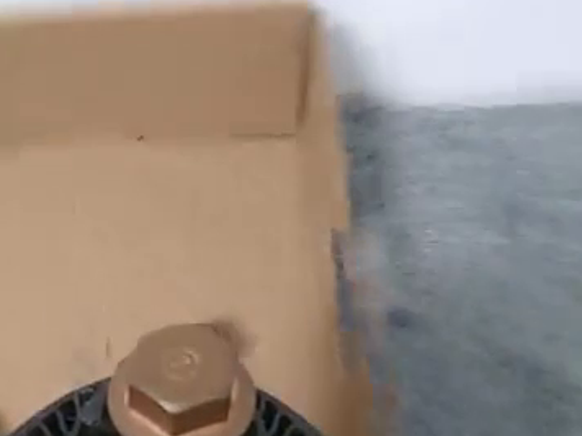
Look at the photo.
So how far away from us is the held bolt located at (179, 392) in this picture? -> 10.0 cm
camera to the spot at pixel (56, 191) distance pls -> 30.5 cm
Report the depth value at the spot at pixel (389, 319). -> 27.6 cm
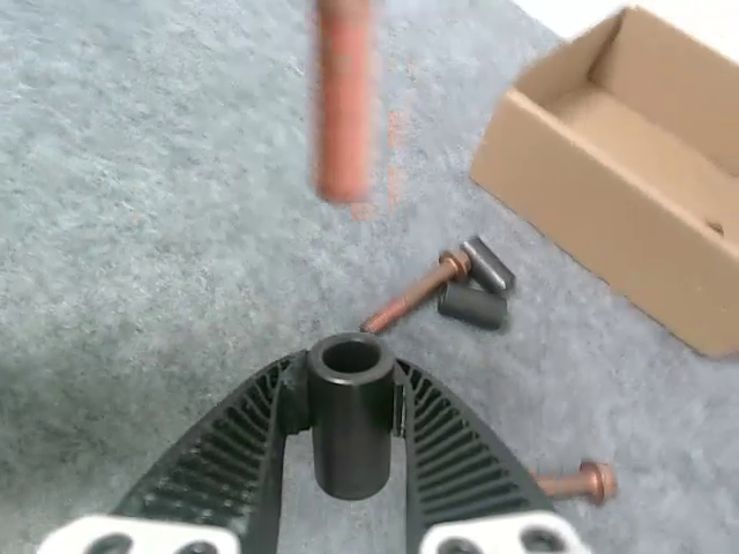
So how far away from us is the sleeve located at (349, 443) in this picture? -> 12.0 cm
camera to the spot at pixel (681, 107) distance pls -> 41.7 cm
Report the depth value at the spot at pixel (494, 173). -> 33.5 cm
